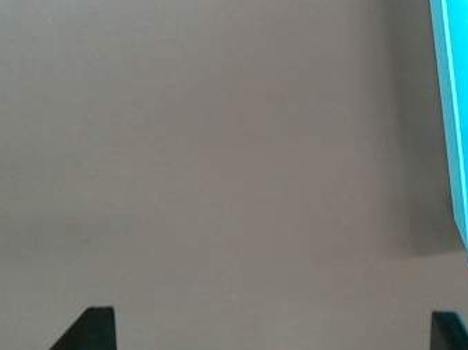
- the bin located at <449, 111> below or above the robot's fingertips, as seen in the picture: above
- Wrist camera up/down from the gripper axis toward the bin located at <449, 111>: up
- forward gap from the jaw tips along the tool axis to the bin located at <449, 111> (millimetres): 384
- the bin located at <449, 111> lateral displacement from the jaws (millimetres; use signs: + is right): 152
